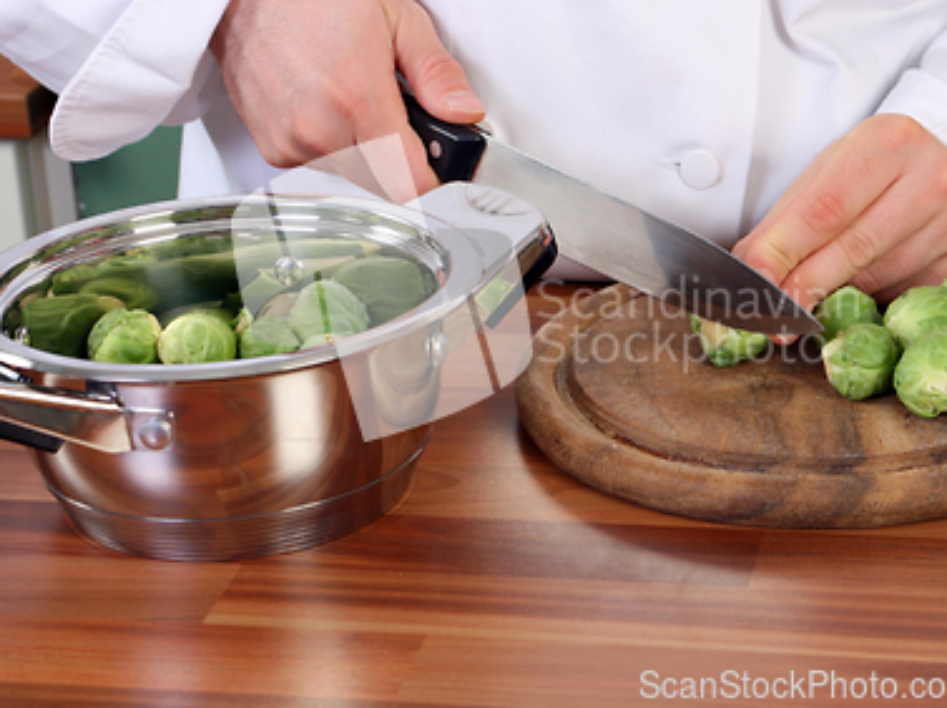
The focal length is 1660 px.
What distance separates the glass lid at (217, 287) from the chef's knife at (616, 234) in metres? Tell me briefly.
About 0.177 metres.
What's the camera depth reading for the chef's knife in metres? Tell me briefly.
It's 0.744 metres away.
